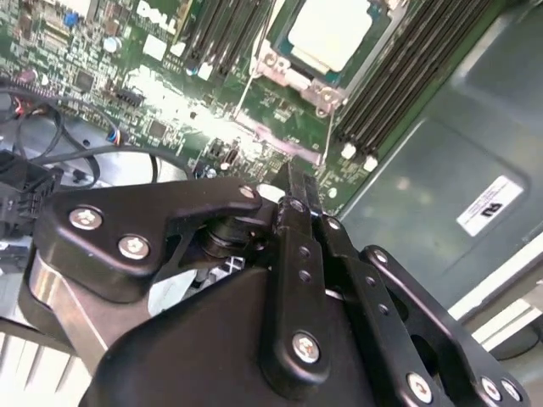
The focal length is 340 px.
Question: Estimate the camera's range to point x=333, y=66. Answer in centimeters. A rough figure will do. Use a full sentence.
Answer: Point x=333, y=66 lies at roughly 23 cm from the camera.

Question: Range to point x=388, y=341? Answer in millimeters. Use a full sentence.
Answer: Looking through the camera, point x=388, y=341 is about 74 mm away.

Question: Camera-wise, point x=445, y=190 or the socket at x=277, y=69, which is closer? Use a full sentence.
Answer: Between point x=445, y=190 and the socket at x=277, y=69, the one closer to the camera is point x=445, y=190.

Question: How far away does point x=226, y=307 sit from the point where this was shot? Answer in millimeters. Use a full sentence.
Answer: Point x=226, y=307 appears at a camera distance of 71 mm.

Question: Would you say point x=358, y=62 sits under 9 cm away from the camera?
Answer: No.

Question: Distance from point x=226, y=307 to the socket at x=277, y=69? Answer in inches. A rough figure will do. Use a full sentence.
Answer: In the real scene, the socket at x=277, y=69 and point x=226, y=307 are separated by 8 in, point to point.

